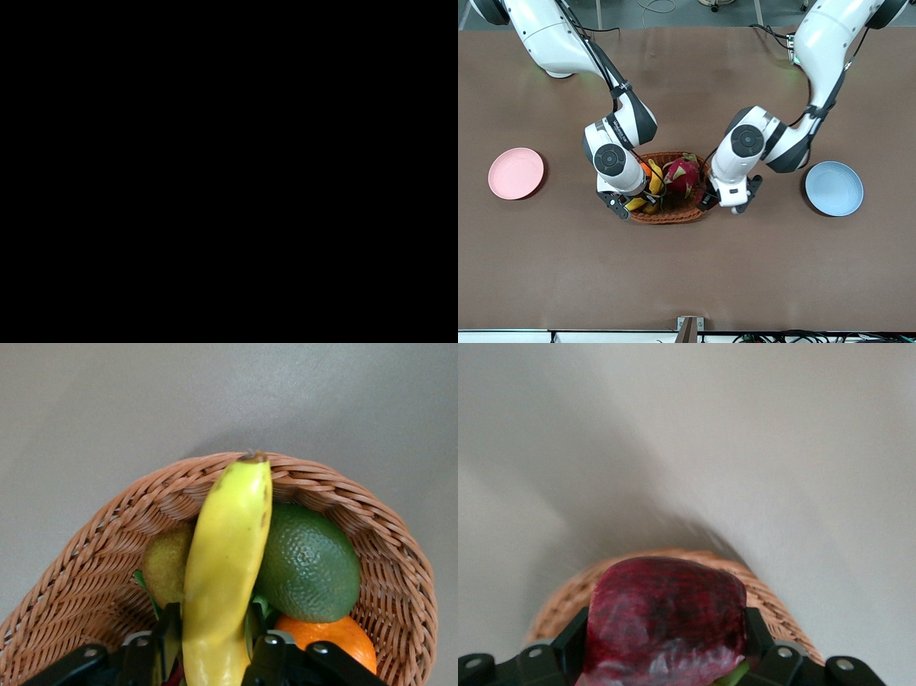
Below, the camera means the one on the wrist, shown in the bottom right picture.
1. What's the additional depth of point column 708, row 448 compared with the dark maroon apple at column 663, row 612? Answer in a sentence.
Seen from the camera, point column 708, row 448 lies further off than the dark maroon apple at column 663, row 612 by about 153 mm.
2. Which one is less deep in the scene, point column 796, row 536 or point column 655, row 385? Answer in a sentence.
Looking at point column 796, row 536 and point column 655, row 385, the camera sits closer to point column 655, row 385.
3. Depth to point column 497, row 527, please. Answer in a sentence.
The z-distance from the camera to point column 497, row 527 is 269 mm.
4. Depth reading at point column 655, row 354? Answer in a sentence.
Seen from the camera, point column 655, row 354 lies at a depth of 248 mm.
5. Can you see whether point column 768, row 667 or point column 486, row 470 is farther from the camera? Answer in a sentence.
Of point column 768, row 667 and point column 486, row 470, the one farther from the camera is point column 486, row 470.
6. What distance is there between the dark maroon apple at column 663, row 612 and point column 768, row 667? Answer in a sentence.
The estimated distance from point column 768, row 667 to the dark maroon apple at column 663, row 612 is 45 mm.
